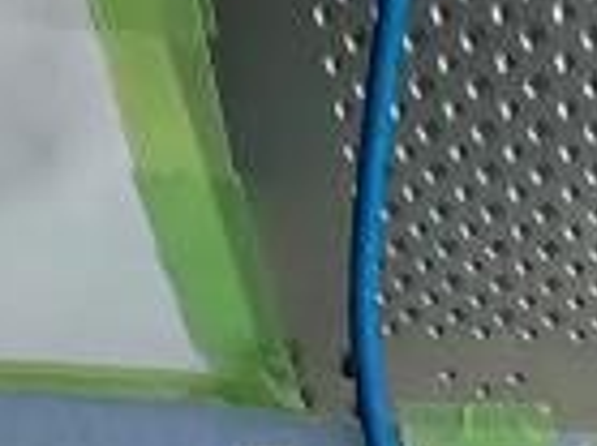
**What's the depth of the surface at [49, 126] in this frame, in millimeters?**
Roughly 504 millimeters.

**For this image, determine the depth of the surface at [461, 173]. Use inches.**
Roughly 18.7 inches.

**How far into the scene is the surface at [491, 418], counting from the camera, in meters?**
Roughly 0.568 meters.

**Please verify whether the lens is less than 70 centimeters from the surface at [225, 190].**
Yes.

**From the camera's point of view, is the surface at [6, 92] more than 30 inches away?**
No.

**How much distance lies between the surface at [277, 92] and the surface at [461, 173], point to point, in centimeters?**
Roughly 7.3 centimeters.

